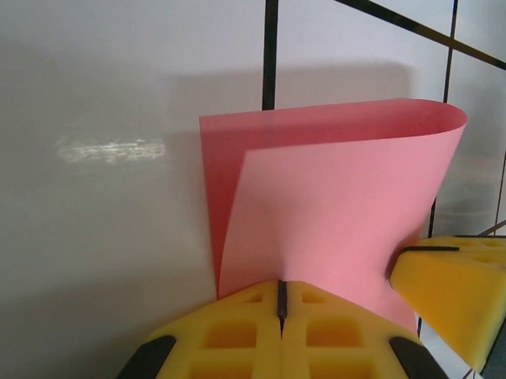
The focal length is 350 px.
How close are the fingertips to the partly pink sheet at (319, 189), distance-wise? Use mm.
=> 32 millimeters
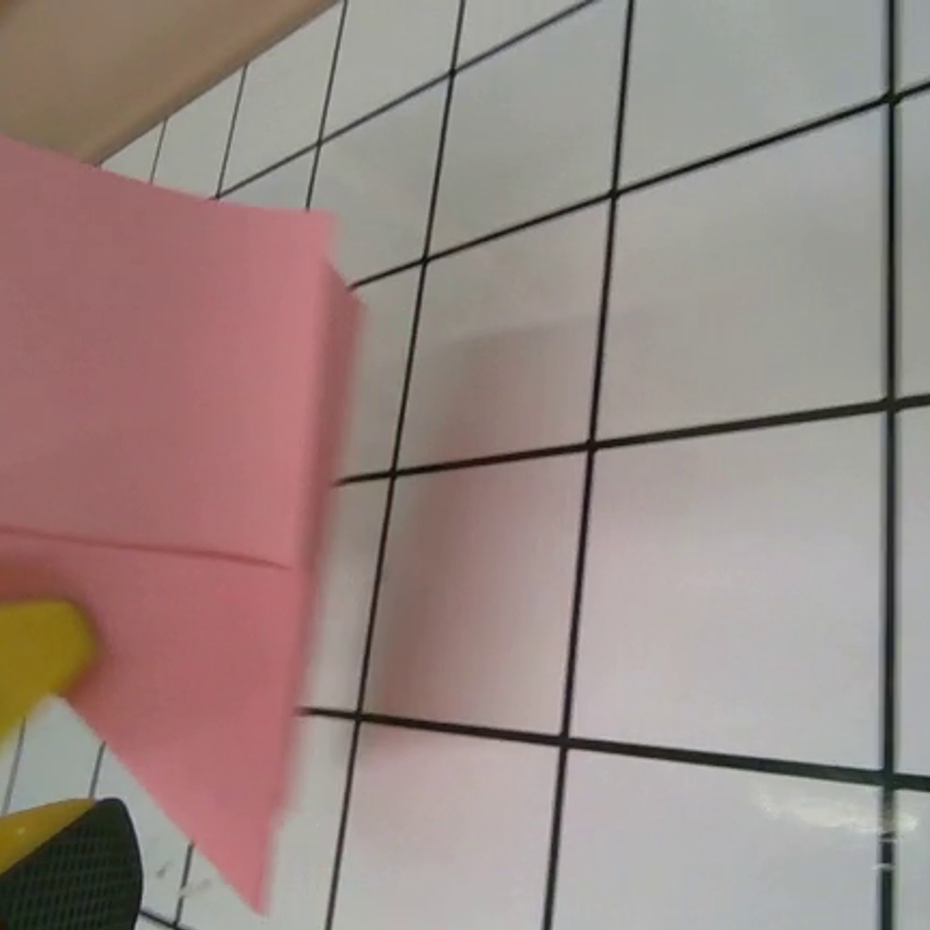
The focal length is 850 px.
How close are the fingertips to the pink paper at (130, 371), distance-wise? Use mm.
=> 175 millimeters
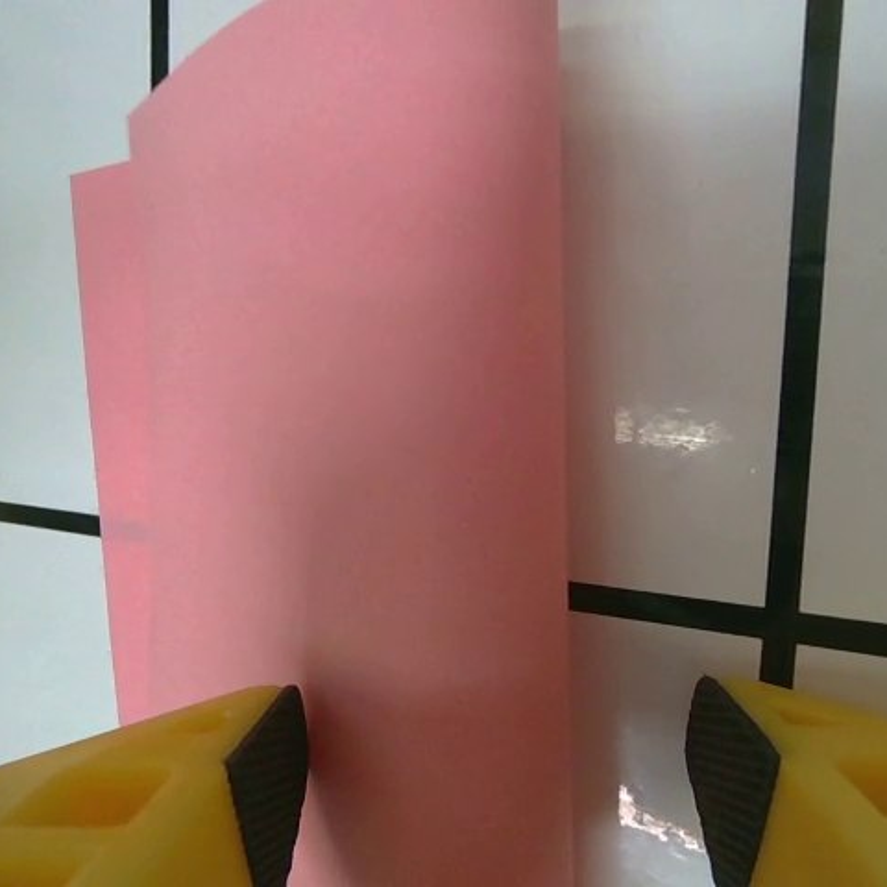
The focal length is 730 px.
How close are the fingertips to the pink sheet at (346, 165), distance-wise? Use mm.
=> 70 millimeters
